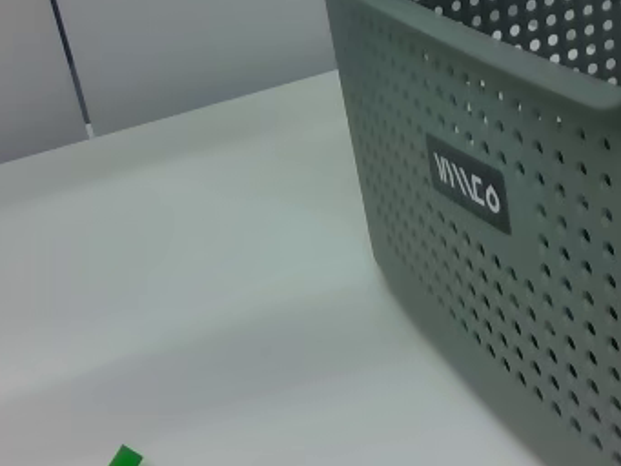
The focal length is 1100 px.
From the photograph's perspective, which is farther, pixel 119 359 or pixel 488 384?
pixel 119 359

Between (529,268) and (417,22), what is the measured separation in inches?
3.42

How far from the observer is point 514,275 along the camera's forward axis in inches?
14.27

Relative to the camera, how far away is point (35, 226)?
66.0 cm

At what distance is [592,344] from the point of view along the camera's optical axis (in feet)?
1.069

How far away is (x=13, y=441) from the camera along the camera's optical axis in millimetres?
469

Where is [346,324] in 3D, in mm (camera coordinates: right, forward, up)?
(17, 503, -42)

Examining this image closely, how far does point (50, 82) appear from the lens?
80.5 centimetres

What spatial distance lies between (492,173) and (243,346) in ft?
0.628

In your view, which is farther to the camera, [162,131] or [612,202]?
[162,131]

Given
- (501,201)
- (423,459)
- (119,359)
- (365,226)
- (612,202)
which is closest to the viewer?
(612,202)

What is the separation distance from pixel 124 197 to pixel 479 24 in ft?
0.823

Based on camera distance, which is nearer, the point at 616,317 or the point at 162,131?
the point at 616,317

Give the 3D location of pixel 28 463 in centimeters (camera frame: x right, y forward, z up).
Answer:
(-11.5, 45.3, -9.4)

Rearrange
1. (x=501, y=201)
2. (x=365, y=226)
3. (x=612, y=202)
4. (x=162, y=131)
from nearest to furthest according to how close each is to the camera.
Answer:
(x=612, y=202), (x=501, y=201), (x=365, y=226), (x=162, y=131)

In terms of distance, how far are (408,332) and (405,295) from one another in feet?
0.055

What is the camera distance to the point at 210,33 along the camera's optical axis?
0.831 metres

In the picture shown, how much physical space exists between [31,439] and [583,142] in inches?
11.07

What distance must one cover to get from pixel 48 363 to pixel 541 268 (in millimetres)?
270

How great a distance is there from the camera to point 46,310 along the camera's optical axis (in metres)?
0.566

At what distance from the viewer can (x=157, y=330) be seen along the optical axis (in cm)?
52.9

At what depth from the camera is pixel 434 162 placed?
1.289 feet

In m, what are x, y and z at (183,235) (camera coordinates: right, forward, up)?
(-0.071, 0.615, -0.002)
